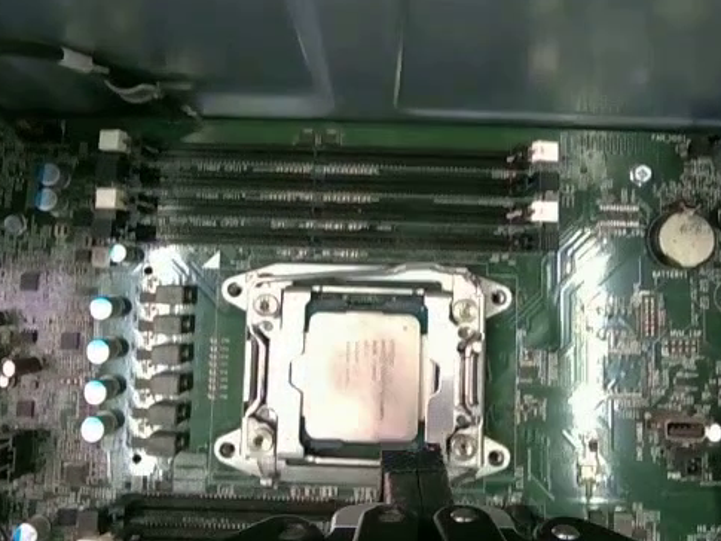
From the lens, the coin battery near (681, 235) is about 20.4 centimeters away.
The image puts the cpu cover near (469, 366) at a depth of 20.4 centimeters.
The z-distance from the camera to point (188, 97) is 20.7 centimeters.
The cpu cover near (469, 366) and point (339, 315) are 4.8 centimeters apart.
